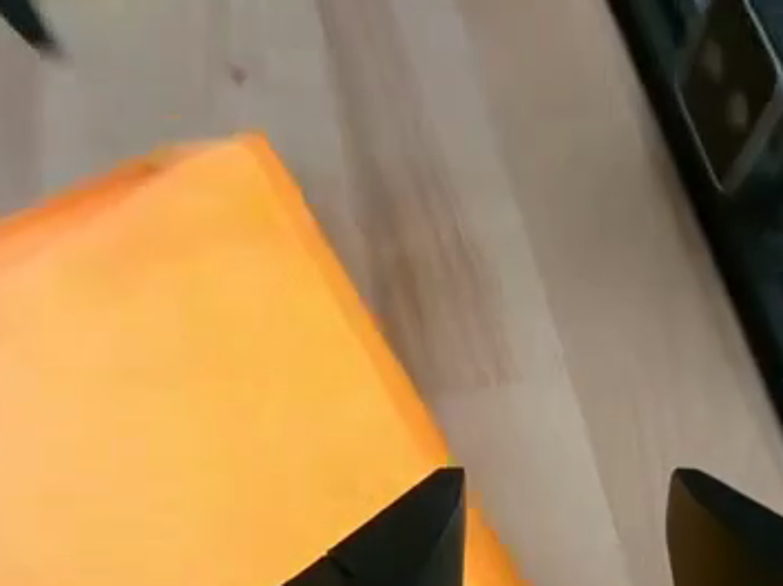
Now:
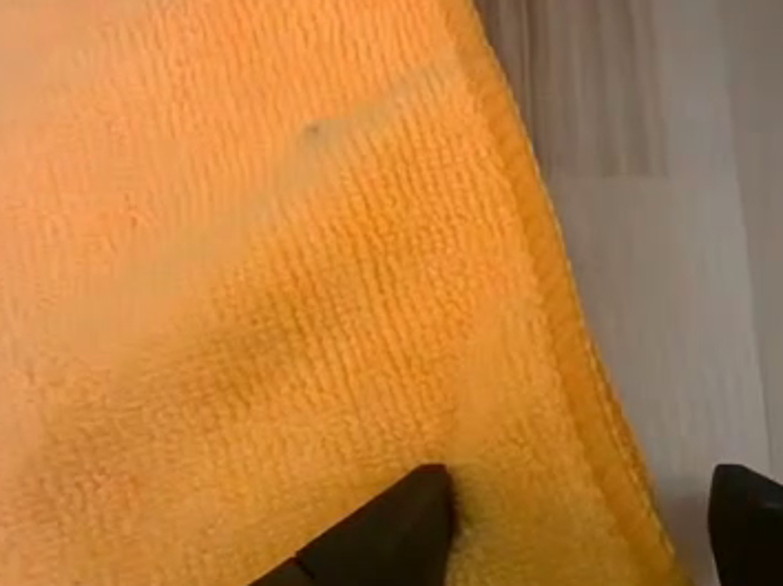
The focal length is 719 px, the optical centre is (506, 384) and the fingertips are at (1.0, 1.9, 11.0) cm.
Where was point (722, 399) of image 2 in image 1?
[586, 548]
